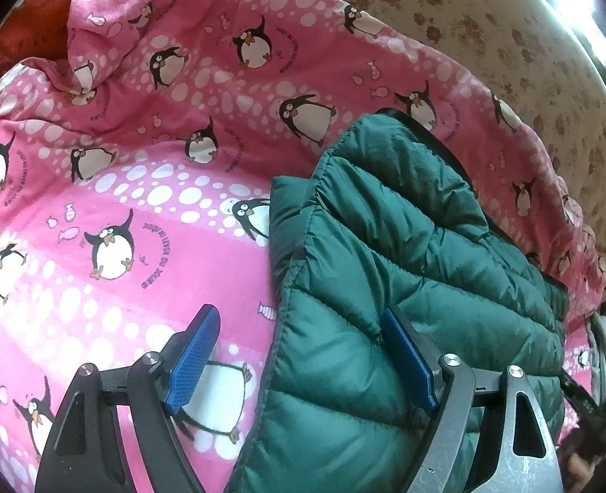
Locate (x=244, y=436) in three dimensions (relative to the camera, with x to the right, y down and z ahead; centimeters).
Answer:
(-3.0, 10.0, 10.0)

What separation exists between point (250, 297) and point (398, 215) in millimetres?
99

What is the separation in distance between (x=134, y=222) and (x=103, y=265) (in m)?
0.042

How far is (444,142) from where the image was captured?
0.709 feet

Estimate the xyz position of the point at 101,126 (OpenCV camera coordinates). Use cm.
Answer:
(-20.2, -12.1, 16.6)

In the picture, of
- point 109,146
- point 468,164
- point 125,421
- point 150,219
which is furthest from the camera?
point 468,164

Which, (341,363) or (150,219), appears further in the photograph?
(150,219)

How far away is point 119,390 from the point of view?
0.053 m

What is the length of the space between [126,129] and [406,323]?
0.938 ft

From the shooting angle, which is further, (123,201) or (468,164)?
(468,164)

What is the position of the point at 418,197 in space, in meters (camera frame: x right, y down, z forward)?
(0.064, -0.027, 0.127)

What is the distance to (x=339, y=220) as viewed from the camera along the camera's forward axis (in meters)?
0.118

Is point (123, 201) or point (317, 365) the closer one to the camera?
point (317, 365)

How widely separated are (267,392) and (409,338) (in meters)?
0.058

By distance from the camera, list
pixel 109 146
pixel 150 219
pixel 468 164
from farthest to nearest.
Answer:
1. pixel 468 164
2. pixel 109 146
3. pixel 150 219

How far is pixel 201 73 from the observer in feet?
0.652

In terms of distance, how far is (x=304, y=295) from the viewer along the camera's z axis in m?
0.101

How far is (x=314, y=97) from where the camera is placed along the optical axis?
209 millimetres

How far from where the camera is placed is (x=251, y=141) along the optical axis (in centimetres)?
22.9

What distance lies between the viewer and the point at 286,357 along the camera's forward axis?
8.5 cm

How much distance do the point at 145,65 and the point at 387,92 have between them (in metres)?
0.246

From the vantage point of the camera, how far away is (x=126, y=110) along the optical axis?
0.176 meters

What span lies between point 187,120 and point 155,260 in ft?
0.514
